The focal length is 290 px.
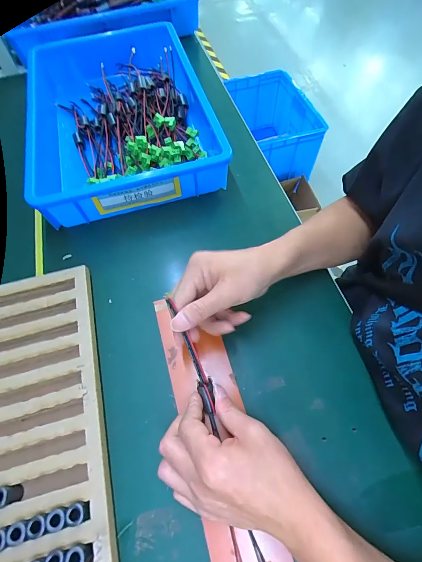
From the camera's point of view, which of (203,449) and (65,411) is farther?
(65,411)

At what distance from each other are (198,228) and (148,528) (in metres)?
0.377

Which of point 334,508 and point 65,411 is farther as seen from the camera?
point 65,411

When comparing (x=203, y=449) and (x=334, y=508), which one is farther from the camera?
(x=334, y=508)

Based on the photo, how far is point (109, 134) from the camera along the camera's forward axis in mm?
534

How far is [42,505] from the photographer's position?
0.917 feet

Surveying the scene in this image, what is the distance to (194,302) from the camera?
30.5 centimetres

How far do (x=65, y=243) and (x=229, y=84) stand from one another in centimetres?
96.8

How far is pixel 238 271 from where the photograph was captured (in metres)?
0.311

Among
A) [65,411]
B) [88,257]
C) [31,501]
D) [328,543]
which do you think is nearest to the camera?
[328,543]

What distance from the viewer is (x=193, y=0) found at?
641 mm

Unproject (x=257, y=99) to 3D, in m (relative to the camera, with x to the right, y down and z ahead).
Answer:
(0.186, -0.724, 1.176)

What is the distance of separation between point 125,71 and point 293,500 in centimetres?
74.9

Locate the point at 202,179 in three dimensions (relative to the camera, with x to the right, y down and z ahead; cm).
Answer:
(-1.2, -15.2, 43.9)

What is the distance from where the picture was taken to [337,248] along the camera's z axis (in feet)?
1.215

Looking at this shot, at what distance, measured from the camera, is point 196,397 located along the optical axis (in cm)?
30.8

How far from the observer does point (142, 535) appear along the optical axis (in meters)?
0.287

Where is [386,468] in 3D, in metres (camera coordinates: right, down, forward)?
(0.181, 0.193, 0.303)

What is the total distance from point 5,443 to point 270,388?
11.45 inches

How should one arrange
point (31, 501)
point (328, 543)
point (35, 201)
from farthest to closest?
point (35, 201), point (31, 501), point (328, 543)

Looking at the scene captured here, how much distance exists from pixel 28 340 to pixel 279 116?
1226 mm

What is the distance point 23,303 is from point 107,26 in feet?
2.277

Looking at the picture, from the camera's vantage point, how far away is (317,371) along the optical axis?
13.96 inches
